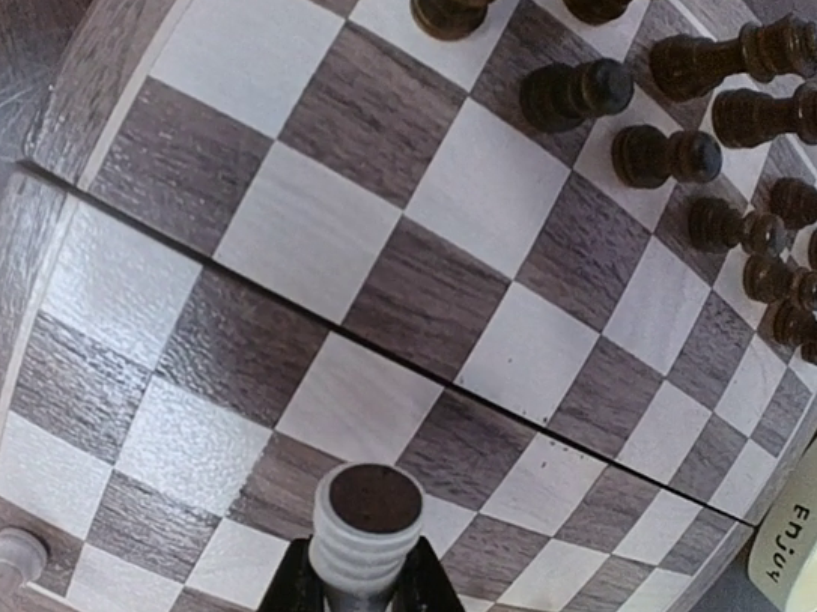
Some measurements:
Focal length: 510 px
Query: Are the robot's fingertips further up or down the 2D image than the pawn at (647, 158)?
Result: down
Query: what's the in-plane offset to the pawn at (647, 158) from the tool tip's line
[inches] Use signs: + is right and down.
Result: [2.6, -2.9]
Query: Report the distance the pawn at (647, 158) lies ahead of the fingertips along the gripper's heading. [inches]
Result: 1.6
